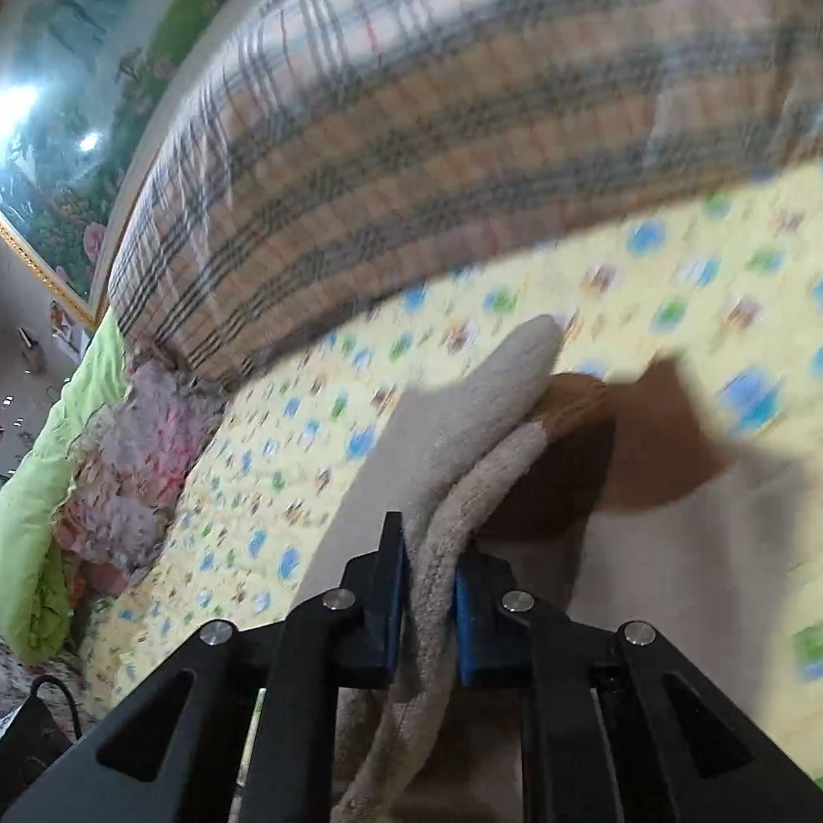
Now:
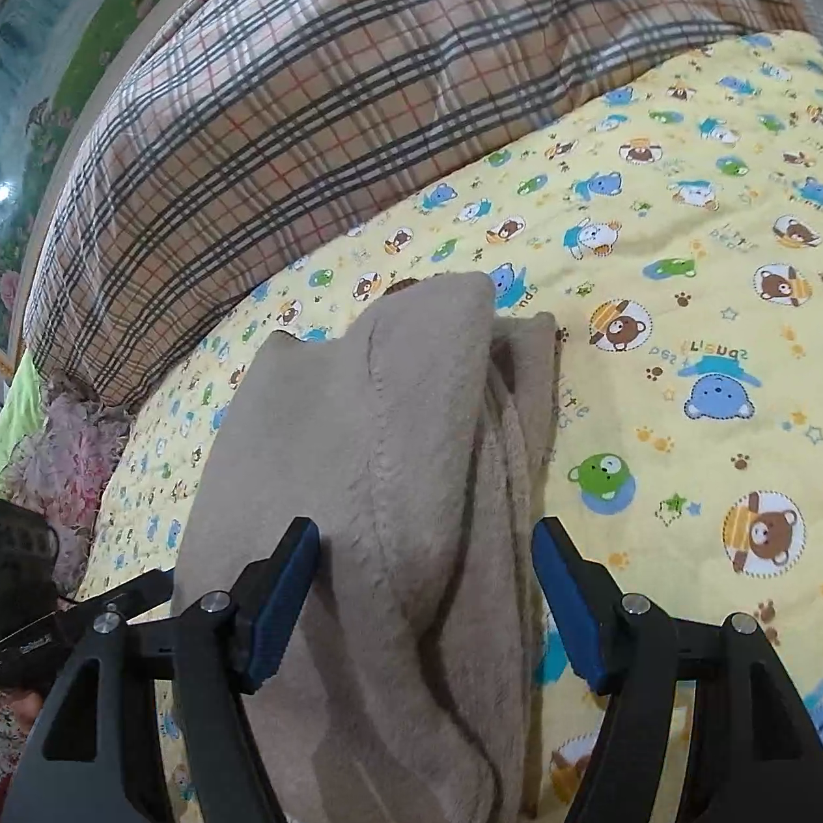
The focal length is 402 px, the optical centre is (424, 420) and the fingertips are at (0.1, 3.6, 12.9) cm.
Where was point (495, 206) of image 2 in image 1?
[724, 275]
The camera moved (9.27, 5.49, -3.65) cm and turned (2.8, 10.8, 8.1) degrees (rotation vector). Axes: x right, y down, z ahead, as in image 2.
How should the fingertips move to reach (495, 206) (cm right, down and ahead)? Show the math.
Same point in image 1: (724, 275)
Lens distortion: too large to triangulate
Depth: about 28.0 cm
Right of the camera: about 5.6 cm
Down from the camera: about -16.8 cm
From the fingertips = (right, down, depth) - fingertips = (5.6, -16.8, 28.0) - (0.1, 3.6, 12.9) = (5.5, -20.4, 15.1) cm
Between the fingers? no
